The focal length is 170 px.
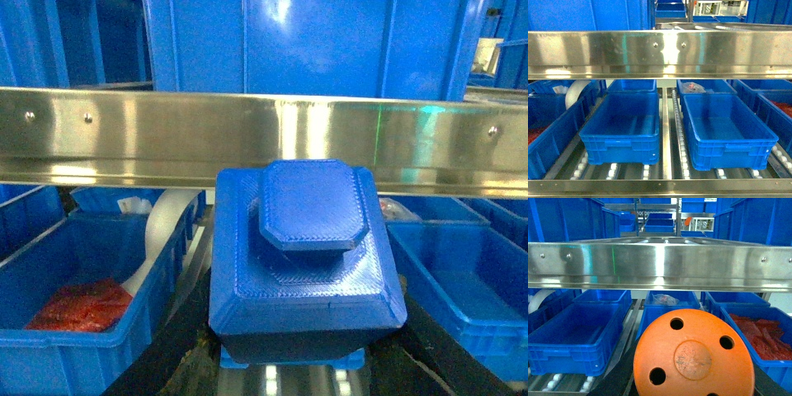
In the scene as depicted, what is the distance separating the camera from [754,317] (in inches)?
40.16

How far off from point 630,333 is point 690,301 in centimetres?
54.8

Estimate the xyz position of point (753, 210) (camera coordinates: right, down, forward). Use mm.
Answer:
(297, -297, 540)

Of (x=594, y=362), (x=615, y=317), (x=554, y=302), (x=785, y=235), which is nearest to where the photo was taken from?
(x=785, y=235)

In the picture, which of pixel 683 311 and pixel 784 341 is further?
pixel 784 341

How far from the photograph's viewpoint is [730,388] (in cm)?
6.1

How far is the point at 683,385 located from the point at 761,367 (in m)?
0.670

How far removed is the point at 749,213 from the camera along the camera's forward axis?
1.870 ft

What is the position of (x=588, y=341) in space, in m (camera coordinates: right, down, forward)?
(-0.421, 0.232, 0.938)

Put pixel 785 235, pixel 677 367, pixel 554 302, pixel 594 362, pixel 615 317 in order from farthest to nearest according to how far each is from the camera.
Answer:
pixel 554 302, pixel 615 317, pixel 594 362, pixel 785 235, pixel 677 367

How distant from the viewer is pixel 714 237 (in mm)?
1118

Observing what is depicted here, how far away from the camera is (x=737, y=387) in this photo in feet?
0.201

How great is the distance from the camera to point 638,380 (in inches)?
2.49

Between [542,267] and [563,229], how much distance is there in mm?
168

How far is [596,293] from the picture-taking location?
145.5 cm

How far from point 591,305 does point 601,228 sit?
48.9 centimetres

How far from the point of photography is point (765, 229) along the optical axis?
469mm

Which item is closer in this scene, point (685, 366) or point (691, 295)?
point (685, 366)

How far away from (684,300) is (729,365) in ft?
4.706

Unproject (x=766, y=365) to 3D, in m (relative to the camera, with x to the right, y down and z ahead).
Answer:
(0.366, 0.230, 0.583)

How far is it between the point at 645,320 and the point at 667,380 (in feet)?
2.792

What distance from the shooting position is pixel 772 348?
0.789m
